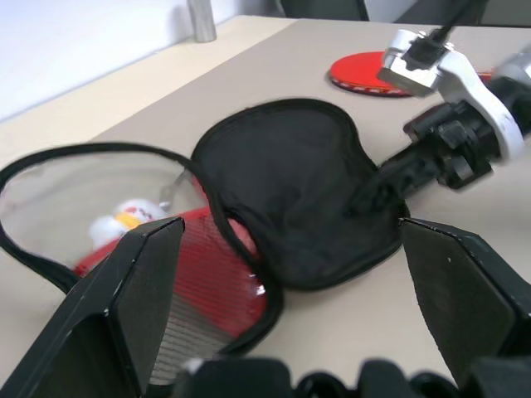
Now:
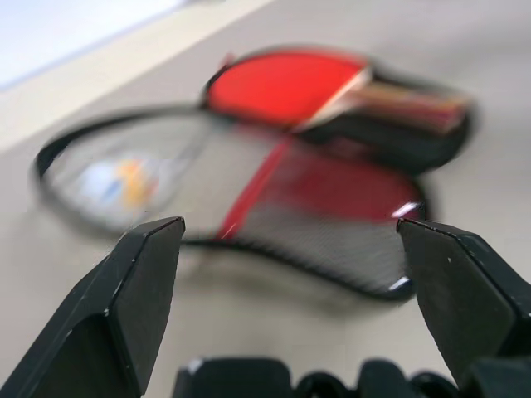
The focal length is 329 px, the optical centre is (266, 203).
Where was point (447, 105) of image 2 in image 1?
hidden
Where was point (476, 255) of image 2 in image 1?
on the gripper
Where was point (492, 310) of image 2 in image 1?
on the gripper
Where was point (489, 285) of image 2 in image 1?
on the gripper
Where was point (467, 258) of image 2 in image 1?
on the gripper
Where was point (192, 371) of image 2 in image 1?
on the gripper
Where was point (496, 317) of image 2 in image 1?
on the gripper
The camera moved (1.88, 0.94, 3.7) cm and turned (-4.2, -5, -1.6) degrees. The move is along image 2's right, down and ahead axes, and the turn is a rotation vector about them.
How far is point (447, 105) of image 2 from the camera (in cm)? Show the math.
Match in image 1: hidden, so can't triangulate
Depth by eye ≈ 28.2 cm
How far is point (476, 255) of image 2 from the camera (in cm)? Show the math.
Match in image 1: it moves with the camera, so can't triangulate
Depth by eye ≈ 7.0 cm
